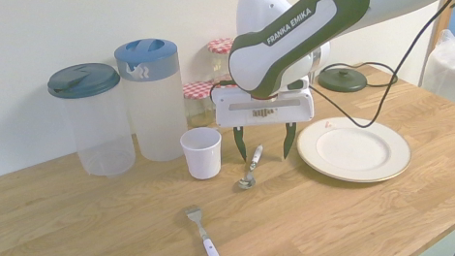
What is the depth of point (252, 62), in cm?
54.8
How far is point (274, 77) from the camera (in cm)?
54.6
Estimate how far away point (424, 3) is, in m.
0.44
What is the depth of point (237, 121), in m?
0.77
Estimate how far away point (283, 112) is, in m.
0.77
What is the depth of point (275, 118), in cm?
77.3
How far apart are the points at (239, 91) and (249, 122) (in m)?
0.07
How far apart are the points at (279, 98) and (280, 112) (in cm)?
3.3
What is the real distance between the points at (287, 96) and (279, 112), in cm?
4.3
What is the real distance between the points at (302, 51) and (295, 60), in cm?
2.0
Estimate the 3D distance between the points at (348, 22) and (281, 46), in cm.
10.0
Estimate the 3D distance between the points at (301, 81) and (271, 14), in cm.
14.2
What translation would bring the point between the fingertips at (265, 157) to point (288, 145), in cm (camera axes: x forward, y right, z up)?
-2.9, 4.8, 2.5
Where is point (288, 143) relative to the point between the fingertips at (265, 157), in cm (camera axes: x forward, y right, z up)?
-3.4, 4.7, 3.1
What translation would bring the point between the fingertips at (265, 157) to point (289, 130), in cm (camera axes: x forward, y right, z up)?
-5.2, 5.0, 5.6
